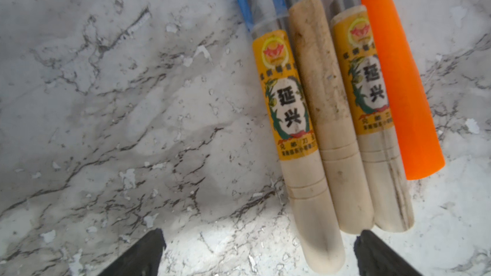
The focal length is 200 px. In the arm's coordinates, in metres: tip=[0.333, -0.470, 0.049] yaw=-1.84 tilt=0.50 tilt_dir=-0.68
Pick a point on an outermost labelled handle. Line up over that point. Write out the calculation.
Outermost labelled handle: at (288, 107)
Going straight down, the gripper lands at: (244, 210)
Gap right in the picture ≈ 0.020 m
Gap up in the picture ≈ 0.059 m
Picture right, in the arm's axes = (cos(yaw), sin(yaw)) = (cos(-1.84), sin(-1.84)) = (-0.266, -0.964)
Picture up, in the arm's axes = (-sin(yaw), cos(yaw)) = (0.964, -0.266)
Move = gap right · picture right + gap up · picture up = 0.020 · (-0.266, -0.964) + 0.059 · (0.964, -0.266) = (0.052, -0.035) m
Goal = tip + move = (0.333, -0.470) + (0.052, -0.035) = (0.385, -0.505) m
Length of the move = √(0.052² + (-0.035)²) = 0.063 m
Lined up before moving (within 0.02 m)? 0.063 ≥ 0.02, so no
